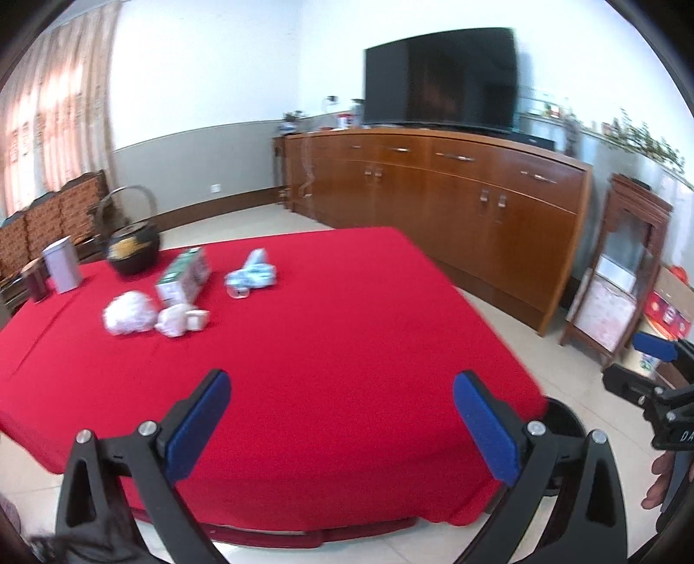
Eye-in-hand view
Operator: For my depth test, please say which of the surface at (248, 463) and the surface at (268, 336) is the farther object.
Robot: surface at (268, 336)
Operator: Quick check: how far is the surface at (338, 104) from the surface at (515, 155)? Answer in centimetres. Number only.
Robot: 187
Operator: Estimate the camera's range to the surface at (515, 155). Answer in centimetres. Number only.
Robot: 78
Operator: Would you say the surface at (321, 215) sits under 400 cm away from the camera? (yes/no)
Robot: yes
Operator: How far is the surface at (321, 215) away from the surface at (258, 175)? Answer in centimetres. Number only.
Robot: 111
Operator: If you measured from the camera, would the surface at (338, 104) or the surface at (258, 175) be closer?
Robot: surface at (338, 104)
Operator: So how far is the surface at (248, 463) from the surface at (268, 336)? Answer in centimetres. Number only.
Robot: 15
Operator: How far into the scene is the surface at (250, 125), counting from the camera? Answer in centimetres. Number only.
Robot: 223
